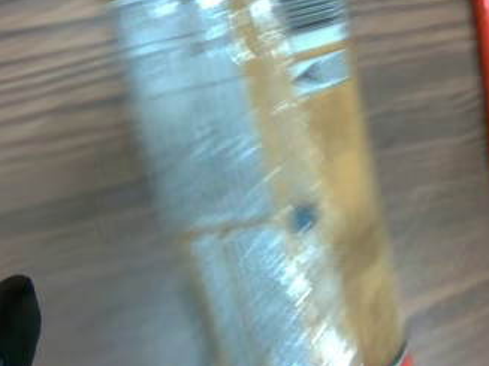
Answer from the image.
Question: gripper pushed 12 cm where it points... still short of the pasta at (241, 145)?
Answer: no

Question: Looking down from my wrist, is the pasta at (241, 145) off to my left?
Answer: yes

